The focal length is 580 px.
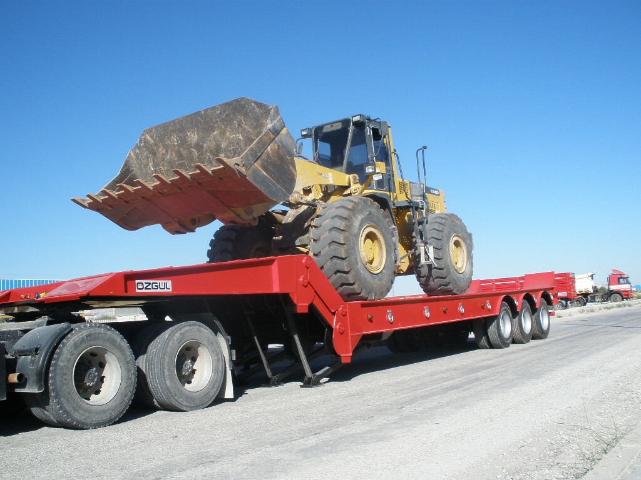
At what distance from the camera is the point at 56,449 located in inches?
188

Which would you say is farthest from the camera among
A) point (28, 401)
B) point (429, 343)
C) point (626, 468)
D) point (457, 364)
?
point (429, 343)

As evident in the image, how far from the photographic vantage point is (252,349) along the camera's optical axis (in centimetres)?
855

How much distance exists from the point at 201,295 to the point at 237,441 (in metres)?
2.04

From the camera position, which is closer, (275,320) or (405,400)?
(405,400)

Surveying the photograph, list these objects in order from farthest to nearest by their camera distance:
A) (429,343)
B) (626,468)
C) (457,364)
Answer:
(429,343)
(457,364)
(626,468)

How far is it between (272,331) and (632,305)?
37.1 meters

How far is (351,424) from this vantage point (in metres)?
5.50

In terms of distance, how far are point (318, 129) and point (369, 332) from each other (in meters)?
4.03

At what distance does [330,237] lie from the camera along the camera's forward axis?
791 cm

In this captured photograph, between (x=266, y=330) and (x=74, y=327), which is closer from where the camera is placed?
(x=74, y=327)

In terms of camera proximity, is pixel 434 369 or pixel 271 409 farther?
pixel 434 369

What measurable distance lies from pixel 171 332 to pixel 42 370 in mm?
1434

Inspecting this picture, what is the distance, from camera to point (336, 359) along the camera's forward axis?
820cm

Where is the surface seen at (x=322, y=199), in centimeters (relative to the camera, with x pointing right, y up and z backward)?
(2, 64, -902)

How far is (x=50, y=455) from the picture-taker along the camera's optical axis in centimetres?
457

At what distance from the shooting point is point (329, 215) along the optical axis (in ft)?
26.5

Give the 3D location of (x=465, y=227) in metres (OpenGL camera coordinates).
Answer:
(2.96, 0.25, -11.86)

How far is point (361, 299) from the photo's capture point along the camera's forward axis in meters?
8.34

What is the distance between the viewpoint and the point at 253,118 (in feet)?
23.7

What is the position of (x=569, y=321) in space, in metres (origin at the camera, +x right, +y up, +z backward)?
(10.02, -3.29, -23.36)

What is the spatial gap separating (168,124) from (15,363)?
12.1 ft

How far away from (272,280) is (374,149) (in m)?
4.14
